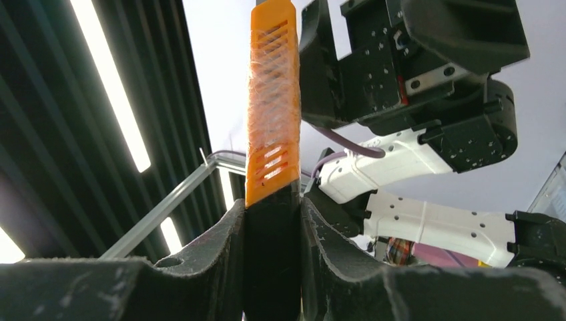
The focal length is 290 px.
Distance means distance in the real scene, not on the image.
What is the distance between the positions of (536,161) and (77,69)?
244.7cm

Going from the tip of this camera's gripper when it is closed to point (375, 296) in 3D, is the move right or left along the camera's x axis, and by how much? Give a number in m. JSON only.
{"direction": "right", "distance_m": 0.018}

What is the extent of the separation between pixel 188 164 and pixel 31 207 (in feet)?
4.292

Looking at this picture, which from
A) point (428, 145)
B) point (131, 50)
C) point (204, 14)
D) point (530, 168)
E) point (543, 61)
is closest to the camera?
point (428, 145)

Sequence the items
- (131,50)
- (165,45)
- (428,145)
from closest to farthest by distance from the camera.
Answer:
(428,145) < (131,50) < (165,45)

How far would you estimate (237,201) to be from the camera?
0.131 m

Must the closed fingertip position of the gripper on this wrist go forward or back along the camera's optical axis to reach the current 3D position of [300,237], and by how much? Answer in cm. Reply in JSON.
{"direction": "back", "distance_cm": 3.0}

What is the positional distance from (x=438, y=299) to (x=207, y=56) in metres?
0.855

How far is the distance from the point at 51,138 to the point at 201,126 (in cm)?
121.8

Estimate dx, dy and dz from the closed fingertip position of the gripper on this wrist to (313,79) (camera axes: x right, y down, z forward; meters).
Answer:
(0.024, -0.074, 0.039)

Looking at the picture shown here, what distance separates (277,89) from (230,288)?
0.085 metres

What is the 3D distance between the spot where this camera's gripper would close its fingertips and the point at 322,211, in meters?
0.298

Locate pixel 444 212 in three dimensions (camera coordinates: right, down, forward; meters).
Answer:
(0.240, 0.075, 0.427)

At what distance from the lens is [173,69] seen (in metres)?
2.482

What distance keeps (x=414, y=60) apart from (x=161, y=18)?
248.6 cm

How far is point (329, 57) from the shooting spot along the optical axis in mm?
208

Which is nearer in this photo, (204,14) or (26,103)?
(204,14)

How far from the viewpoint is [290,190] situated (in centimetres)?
12.2

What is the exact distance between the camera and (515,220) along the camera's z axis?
39.6 cm

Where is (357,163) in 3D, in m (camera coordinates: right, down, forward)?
(0.097, 0.001, 0.377)

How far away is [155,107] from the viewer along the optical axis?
246.2cm

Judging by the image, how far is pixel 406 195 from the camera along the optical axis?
0.795 metres

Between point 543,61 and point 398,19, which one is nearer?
point 398,19

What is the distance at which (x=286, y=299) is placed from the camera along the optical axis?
4.48 inches

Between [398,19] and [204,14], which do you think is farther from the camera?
[204,14]

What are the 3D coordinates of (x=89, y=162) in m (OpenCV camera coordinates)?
(-1.502, -0.003, 2.212)

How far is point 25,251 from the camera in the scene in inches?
78.41
